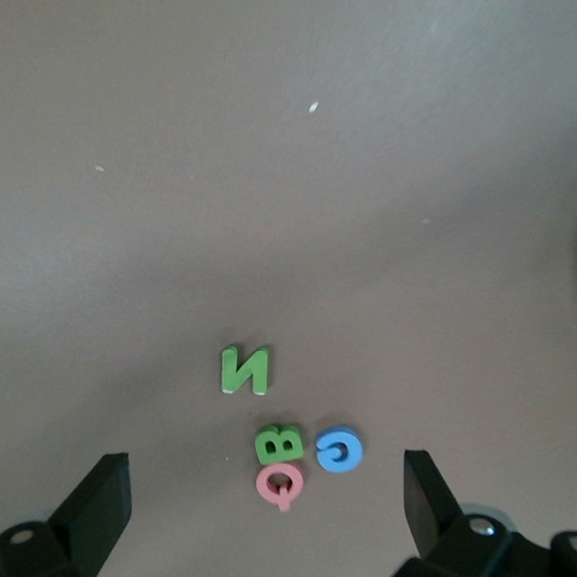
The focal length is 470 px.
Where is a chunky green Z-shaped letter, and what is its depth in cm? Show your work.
Location: (253, 369)
Edge pixels: (221, 369), (267, 371)
Size in pixels = sqrt((267 - 221)^2 + (371 - 369)^2) = 46 px
Actual size ≈ 3.0 cm
Depth = focal length * actual size / size in pixels = 470 * 3.0 / 46 = 30.7 cm
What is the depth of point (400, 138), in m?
0.281
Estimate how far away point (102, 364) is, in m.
0.310
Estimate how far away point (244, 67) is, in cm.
27.1
